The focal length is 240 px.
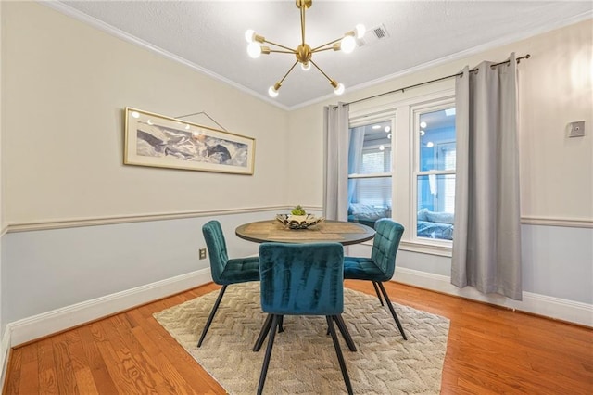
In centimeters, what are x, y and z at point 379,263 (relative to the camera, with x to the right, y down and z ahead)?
(65, 52, 186)

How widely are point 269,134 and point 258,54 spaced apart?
2.00m

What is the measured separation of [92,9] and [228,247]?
2.50 meters

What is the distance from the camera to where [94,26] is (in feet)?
6.31

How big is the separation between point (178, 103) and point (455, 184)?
2959 millimetres

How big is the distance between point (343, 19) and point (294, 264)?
6.32 feet

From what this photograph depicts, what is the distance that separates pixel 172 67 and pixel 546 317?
4.15 metres

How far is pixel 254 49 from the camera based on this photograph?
1.52 metres

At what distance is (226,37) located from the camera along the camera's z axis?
6.93 feet

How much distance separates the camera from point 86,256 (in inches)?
75.4

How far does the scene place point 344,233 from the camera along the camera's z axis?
1706mm

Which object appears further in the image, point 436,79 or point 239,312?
point 436,79

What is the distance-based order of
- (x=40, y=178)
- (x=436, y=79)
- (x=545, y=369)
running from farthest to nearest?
(x=436, y=79)
(x=40, y=178)
(x=545, y=369)

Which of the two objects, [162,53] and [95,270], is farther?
[162,53]

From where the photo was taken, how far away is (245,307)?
218 centimetres

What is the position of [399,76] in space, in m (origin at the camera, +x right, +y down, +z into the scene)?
(1.21, -1.42, 2.77)

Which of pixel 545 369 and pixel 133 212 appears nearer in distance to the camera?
pixel 545 369

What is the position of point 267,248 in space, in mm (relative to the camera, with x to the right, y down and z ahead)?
(-149, 263, 1207)

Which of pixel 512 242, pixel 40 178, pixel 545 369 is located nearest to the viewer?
pixel 545 369

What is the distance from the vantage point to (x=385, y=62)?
2543mm

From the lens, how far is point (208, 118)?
2.74 meters

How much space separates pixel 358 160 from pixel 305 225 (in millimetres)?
1802

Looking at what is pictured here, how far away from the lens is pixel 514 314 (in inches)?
81.4
